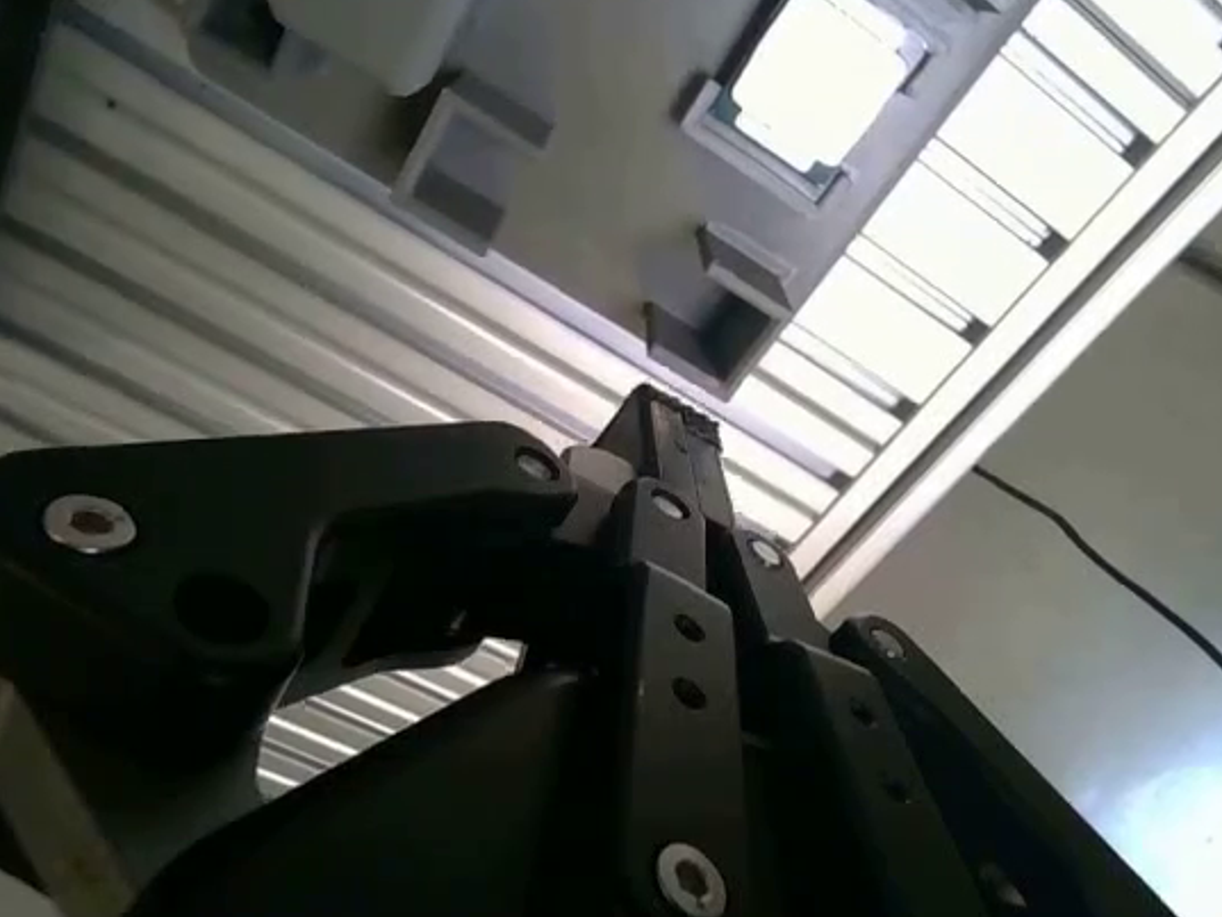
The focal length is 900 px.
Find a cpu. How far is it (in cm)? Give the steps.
Pixel: (818, 76)
Endpoints: (763, 37), (875, 118)
Span in the image = √((875 − 763)² + (118 − 37)²) = 138 px
Physical span ≈ 4.3 cm
Distance from the camera = focal length × physical span ÷ span in the image = 900 × 4.3 ÷ 138 = 28.0 cm
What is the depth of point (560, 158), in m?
0.300
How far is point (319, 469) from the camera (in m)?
0.090
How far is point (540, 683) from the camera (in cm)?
8.7
